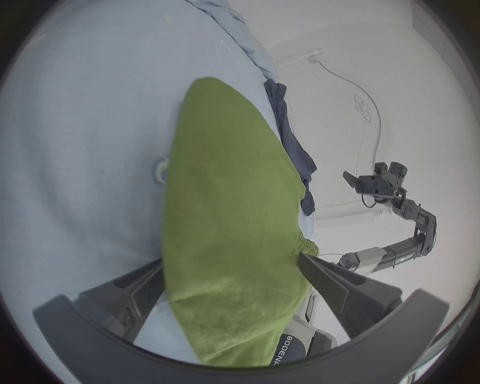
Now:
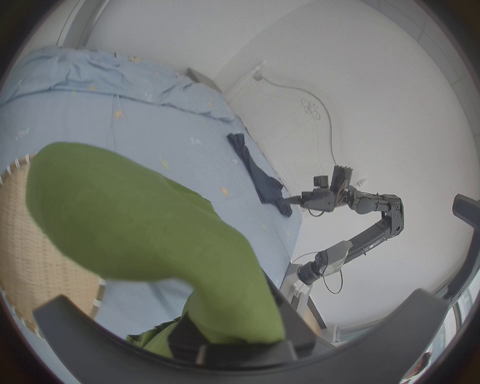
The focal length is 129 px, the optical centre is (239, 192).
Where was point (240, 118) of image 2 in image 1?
hidden
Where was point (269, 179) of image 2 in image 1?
[302, 152]
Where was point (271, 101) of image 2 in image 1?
[320, 85]
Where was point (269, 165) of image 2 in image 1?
hidden
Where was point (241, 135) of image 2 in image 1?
[283, 86]
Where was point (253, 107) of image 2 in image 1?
[298, 86]
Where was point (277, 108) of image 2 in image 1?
[325, 94]
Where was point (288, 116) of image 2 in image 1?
[335, 105]
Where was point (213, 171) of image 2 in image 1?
[234, 78]
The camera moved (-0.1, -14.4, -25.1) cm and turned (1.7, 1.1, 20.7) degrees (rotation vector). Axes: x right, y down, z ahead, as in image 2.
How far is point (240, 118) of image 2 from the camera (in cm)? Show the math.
Match in image 1: hidden, so can't triangulate
Estimated depth ≈ 118.9 cm
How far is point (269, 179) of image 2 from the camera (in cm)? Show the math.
Match in image 1: (302, 152)
Lens distortion: too large to triangulate
Estimated depth ≈ 71.8 cm
